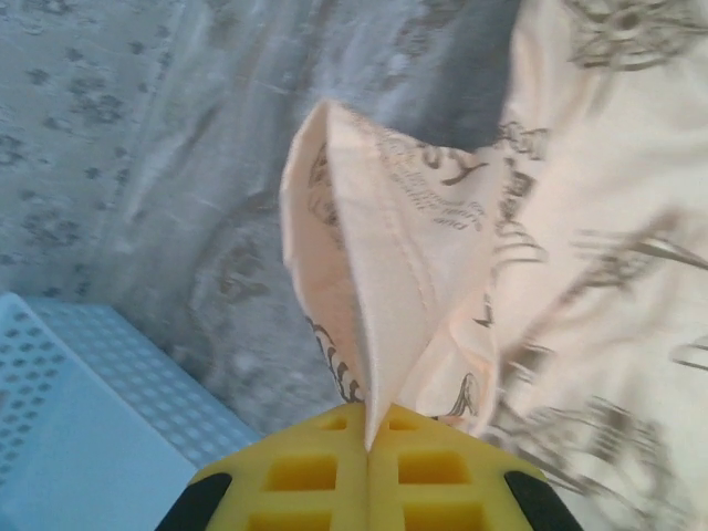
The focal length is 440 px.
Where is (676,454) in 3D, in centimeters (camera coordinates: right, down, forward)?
(17.6, 10.5, 23.9)

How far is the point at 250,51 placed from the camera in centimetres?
34.9

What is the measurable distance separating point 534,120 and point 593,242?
0.273 feet

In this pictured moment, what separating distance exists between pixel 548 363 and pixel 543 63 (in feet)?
0.61

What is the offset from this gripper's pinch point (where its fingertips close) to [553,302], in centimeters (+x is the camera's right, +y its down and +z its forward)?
(11.7, -1.3, 17.1)

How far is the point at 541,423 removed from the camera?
26.3cm

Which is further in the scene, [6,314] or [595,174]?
[6,314]

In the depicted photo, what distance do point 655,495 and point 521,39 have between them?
0.28 m

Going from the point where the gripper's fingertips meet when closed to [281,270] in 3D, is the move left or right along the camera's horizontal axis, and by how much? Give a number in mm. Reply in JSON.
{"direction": "left", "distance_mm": 60}

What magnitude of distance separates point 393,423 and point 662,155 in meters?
0.26

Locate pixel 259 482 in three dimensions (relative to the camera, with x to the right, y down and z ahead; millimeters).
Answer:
(-14, 31, 62)

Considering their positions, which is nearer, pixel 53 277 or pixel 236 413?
pixel 236 413

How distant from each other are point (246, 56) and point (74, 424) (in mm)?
348

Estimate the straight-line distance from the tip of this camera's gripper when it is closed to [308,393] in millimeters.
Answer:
234

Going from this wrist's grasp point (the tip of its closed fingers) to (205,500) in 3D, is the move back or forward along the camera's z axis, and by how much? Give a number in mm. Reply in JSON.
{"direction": "back", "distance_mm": 36}

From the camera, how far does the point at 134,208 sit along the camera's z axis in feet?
1.25

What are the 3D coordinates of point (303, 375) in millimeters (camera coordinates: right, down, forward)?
(-41, 80, 318)

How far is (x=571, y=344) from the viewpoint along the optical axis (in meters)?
0.26

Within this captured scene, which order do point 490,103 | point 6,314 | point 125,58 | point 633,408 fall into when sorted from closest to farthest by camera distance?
point 633,408 → point 490,103 → point 6,314 → point 125,58

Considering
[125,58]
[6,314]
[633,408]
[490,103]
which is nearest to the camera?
[633,408]

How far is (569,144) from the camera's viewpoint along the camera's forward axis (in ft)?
0.87

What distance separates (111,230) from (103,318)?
8.5 centimetres

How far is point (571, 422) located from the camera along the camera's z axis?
0.845 feet

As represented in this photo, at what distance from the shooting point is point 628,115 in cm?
25.5

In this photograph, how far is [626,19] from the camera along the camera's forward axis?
0.26m

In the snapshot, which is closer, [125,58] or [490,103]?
[490,103]

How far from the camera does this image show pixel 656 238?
24.7cm
